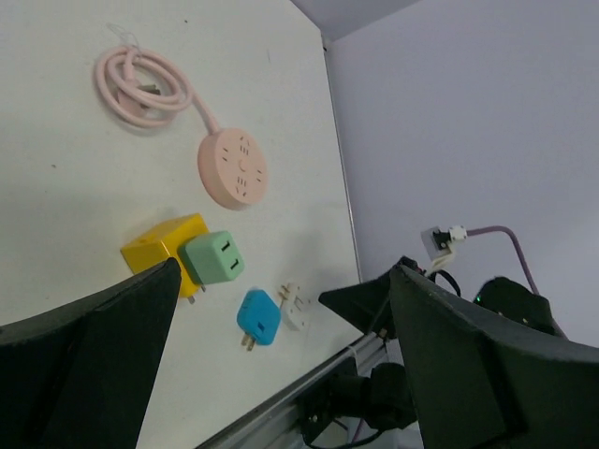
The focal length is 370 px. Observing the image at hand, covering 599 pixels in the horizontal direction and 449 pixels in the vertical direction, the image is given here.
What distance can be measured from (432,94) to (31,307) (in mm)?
795

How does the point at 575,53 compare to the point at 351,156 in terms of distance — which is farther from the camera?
the point at 351,156

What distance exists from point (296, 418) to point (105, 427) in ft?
1.61

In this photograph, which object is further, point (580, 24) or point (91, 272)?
point (580, 24)

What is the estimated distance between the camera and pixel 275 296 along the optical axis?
1.749 feet

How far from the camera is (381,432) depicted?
53.2cm

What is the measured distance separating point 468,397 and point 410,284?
0.05 metres

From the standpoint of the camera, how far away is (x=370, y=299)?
1.414 feet

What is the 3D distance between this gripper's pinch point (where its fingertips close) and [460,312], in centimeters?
7.4

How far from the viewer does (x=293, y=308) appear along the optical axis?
55.4 cm

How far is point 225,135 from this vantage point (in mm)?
447

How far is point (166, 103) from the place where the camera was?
1.170ft

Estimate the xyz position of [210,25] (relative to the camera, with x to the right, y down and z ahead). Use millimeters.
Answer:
(-121, -277, 501)

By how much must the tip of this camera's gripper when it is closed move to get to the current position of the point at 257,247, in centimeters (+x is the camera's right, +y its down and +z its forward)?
(-5.1, 1.1, 36.7)

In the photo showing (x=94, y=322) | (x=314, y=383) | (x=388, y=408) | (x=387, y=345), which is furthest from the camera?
(x=387, y=345)

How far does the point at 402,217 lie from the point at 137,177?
2.013ft

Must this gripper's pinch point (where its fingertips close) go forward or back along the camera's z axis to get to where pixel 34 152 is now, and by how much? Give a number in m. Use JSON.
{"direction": "forward", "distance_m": 0.139}

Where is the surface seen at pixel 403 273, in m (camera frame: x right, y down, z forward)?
(0.038, 0.017, 0.132)

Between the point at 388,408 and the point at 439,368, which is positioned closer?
the point at 439,368

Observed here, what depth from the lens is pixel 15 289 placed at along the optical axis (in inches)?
10.37

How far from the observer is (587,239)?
2.133 ft

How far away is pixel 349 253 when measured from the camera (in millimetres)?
780

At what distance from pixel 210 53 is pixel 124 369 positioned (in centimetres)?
48.0

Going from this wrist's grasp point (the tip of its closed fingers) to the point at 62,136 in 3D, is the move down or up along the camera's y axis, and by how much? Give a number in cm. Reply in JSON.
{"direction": "up", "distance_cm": 9.5}

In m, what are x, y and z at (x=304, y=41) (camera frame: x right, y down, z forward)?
(0.014, -0.387, 0.761)

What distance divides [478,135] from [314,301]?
48.0 centimetres

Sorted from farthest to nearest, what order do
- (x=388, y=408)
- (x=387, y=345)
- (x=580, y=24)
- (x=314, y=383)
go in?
1. (x=387, y=345)
2. (x=580, y=24)
3. (x=314, y=383)
4. (x=388, y=408)
